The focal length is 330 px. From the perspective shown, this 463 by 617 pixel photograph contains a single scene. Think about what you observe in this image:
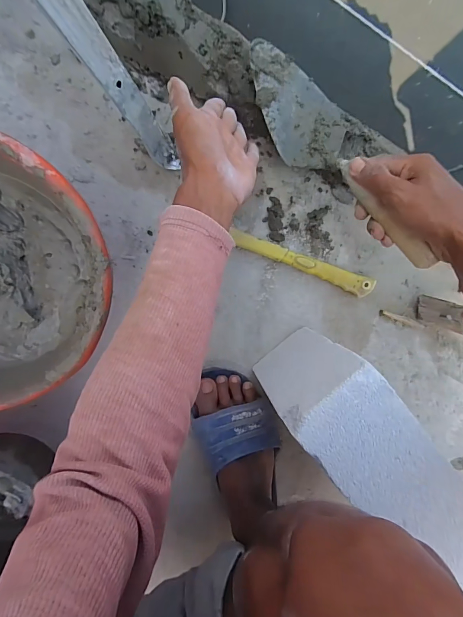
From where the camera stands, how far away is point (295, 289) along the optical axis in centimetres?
49.2

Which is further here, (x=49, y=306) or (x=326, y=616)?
(x=49, y=306)

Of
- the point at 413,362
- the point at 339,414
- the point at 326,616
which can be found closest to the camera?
the point at 326,616

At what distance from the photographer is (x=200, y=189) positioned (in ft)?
0.964

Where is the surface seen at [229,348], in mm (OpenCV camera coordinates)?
(-2, 60, 496)

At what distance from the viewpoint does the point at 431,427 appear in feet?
1.803

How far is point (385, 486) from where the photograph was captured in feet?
1.064

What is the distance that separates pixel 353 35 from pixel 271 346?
2284 mm

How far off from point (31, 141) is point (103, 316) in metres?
0.272

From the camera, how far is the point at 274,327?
50.2 cm

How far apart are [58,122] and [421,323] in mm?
586

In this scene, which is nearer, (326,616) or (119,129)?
(326,616)

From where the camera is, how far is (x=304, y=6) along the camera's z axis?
1.887 meters

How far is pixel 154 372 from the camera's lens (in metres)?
0.254

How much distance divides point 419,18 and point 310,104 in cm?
196.1

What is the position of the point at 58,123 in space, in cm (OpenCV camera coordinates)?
(-22.0, -23.5, 42.5)

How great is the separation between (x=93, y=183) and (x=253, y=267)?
0.796 feet

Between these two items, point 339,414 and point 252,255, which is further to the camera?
point 252,255

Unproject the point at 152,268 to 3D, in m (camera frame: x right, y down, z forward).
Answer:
(-0.066, -0.033, 0.281)

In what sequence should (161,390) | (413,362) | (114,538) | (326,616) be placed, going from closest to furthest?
1. (326,616)
2. (114,538)
3. (161,390)
4. (413,362)

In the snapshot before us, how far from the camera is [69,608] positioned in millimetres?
156

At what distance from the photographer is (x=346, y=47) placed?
79.12 inches

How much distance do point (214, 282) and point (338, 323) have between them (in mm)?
275
